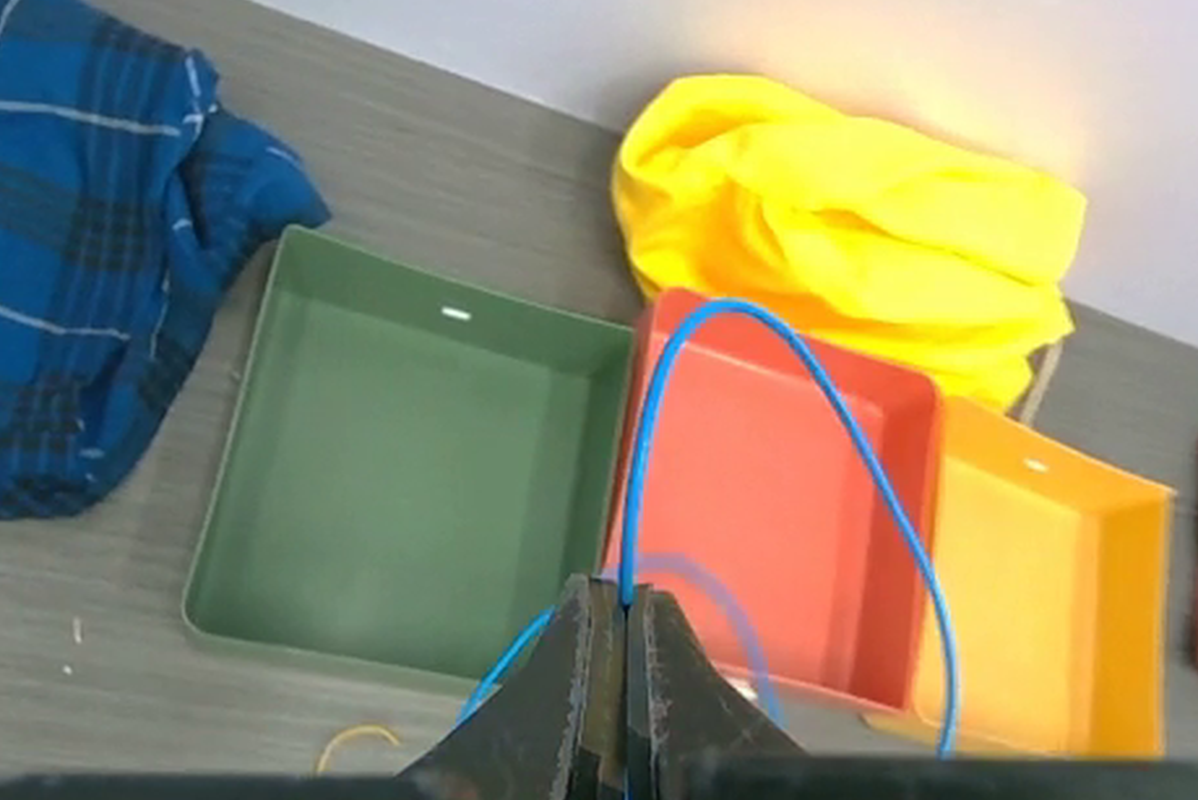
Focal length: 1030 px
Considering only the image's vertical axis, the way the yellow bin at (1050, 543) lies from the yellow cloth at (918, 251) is down.
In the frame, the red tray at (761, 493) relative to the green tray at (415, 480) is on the right.
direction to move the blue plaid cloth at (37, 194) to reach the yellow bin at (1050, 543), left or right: right
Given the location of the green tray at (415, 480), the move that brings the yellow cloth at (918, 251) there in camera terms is 27.5 cm to the left, 13.0 cm down and 4.0 cm back.
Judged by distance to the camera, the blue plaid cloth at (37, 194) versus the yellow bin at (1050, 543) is closer.
